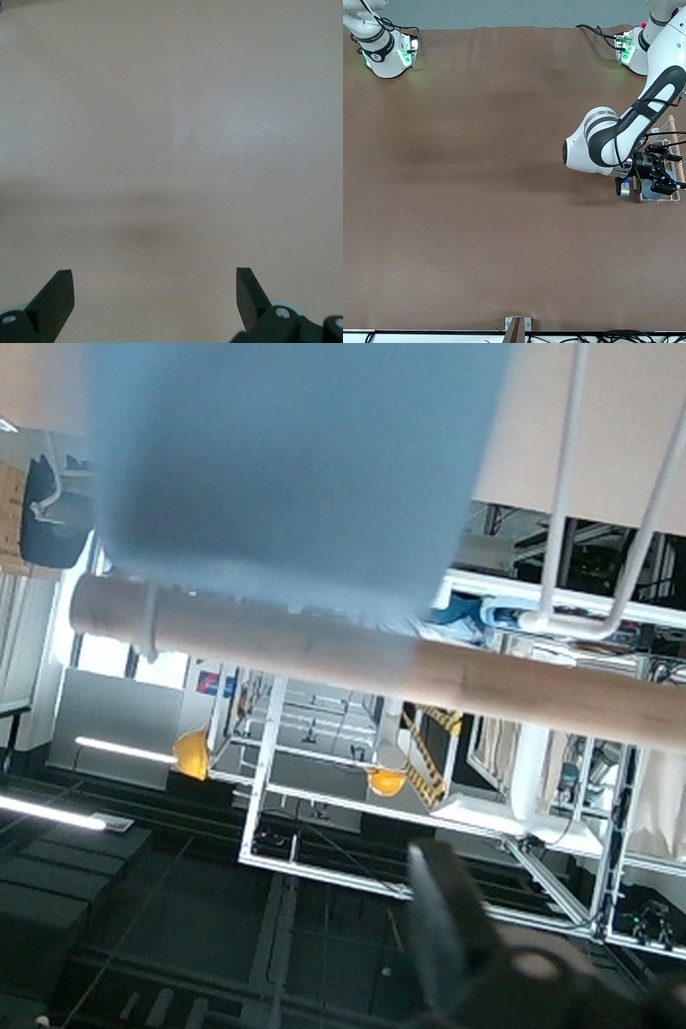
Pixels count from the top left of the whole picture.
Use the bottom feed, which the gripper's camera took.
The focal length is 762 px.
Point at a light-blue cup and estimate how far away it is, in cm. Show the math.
Position in the image: (293, 358)
Opposite edges: (87, 350), (505, 379)
Apparent size = sqrt((505 - 87)^2 + (379 - 350)^2) = 419 px
True size: about 7.3 cm
Distance = focal length * true size / apparent size = 762 * 7.3 / 419 = 13.3 cm
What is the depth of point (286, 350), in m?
0.127
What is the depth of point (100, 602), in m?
0.159
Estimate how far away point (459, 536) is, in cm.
12.7
